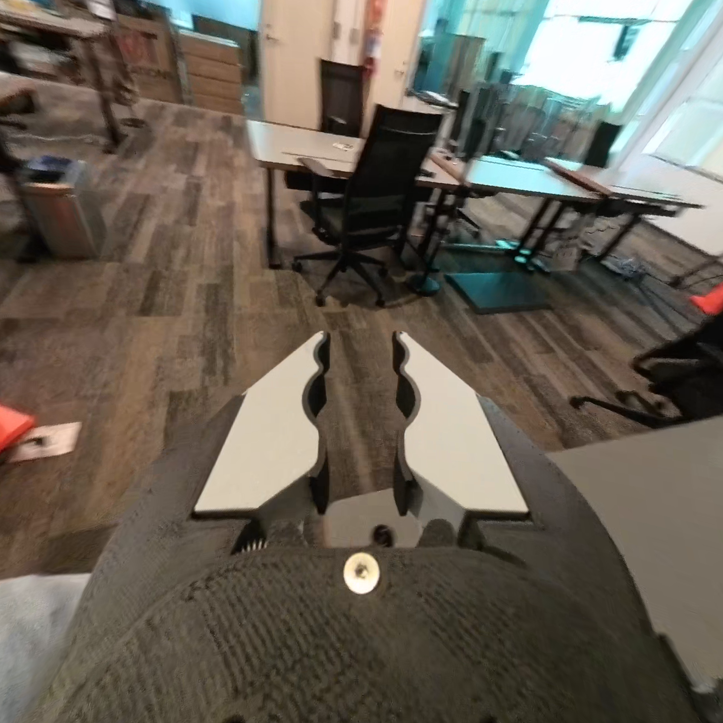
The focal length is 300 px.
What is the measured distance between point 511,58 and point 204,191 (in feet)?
17.07

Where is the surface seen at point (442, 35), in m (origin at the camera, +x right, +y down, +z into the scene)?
(1.127, -4.517, 4.219)

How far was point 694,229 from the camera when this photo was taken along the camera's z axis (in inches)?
169.75

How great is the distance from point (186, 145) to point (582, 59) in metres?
5.49

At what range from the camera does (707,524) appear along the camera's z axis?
557 millimetres

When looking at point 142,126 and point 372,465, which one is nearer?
point 372,465

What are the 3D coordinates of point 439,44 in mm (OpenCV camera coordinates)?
(1094, -4451, 4276)

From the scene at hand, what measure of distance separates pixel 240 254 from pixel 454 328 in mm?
1534

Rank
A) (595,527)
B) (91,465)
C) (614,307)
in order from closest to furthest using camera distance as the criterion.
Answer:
(595,527)
(91,465)
(614,307)

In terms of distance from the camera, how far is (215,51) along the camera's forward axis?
3.96m

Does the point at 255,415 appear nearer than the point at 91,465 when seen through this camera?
Yes

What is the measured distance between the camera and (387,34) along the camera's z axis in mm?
4190

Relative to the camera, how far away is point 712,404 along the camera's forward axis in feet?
3.85

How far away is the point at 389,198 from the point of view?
164.8 cm

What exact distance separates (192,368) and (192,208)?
66.28 inches

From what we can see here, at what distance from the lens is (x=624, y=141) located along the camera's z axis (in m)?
4.85

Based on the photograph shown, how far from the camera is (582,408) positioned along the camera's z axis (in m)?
1.72

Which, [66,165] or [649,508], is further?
[66,165]

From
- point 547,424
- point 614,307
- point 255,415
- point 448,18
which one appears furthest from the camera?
point 448,18

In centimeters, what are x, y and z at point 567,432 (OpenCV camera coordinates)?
(106.9, 37.0, 157.8)

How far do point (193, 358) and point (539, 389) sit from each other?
1.86 meters

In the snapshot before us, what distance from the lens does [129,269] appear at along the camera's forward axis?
1.77 metres

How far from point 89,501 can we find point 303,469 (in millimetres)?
1315
